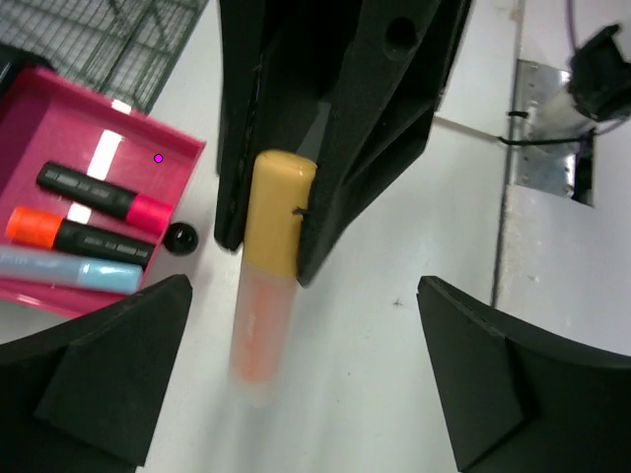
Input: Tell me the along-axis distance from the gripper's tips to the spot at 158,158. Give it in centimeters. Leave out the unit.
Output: 19.3
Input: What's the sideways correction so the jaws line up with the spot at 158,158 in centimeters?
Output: left 13.7
